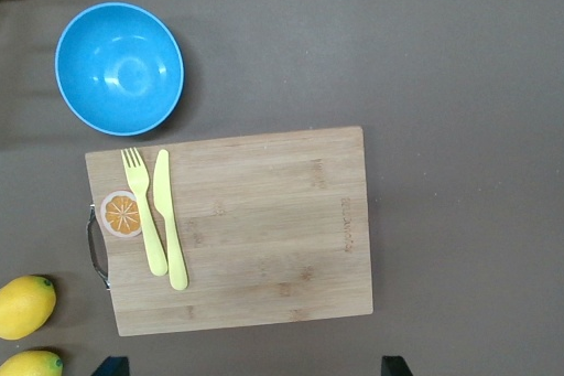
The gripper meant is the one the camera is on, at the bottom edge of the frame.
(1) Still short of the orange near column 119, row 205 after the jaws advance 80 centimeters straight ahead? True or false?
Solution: false
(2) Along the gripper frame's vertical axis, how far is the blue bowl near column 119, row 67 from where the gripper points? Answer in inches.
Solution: 7.4 inches up
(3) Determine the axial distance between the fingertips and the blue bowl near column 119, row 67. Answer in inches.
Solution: approx. 13.2 inches
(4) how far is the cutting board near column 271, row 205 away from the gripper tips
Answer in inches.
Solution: approx. 14.1 inches
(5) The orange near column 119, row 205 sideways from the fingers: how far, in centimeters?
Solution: 18.7 centimeters to the left
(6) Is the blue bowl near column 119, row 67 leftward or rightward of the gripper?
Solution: left
